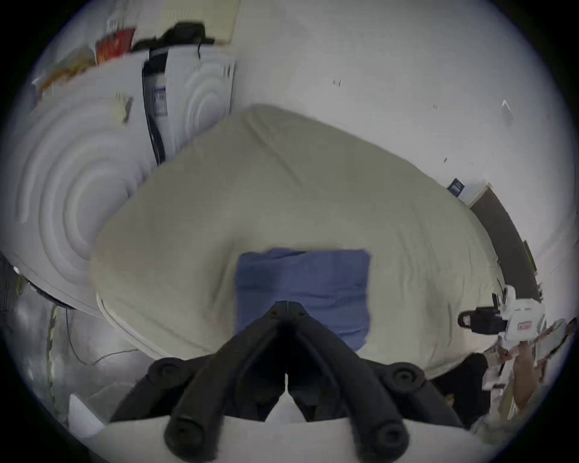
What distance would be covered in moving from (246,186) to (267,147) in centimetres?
22.8

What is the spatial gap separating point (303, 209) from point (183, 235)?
0.915 feet

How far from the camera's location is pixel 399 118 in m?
0.80

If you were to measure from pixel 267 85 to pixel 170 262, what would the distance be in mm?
1125

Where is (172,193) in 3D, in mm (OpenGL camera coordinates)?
(-281, 92, -341)

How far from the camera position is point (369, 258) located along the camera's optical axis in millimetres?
377

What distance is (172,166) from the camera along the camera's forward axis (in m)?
0.39

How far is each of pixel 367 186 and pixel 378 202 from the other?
3.29 inches

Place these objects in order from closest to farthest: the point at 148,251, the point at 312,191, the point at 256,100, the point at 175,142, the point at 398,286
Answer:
the point at 148,251 < the point at 398,286 < the point at 312,191 < the point at 175,142 < the point at 256,100

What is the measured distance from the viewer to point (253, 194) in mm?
402

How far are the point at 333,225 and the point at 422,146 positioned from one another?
1136 mm

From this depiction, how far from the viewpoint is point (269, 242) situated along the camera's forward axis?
1.114 feet

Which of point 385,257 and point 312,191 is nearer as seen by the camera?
point 385,257

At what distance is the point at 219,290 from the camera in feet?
0.87

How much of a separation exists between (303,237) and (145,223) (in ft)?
1.15

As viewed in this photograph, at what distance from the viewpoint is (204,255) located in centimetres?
28.8

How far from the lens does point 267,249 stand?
0.33m

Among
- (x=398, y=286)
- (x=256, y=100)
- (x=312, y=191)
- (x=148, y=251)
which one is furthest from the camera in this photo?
(x=256, y=100)

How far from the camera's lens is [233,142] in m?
0.52

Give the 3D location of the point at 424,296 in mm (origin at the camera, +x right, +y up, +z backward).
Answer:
(373, -179, -356)

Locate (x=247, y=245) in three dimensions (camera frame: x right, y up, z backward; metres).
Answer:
(-0.082, -0.025, -0.321)

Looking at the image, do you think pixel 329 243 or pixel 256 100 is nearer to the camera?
pixel 329 243

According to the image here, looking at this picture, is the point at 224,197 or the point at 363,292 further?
the point at 224,197
